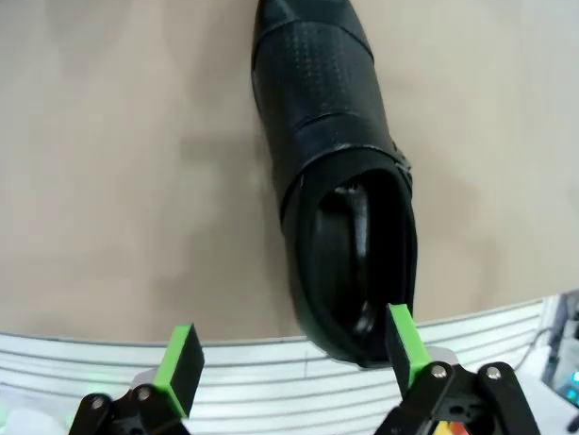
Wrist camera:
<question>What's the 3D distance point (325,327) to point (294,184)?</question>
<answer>2.9 in</answer>
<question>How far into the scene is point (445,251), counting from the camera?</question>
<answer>11.2 in</answer>
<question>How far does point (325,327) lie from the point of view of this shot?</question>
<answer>6.7 in</answer>
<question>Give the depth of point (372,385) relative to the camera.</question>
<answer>17.9 in</answer>
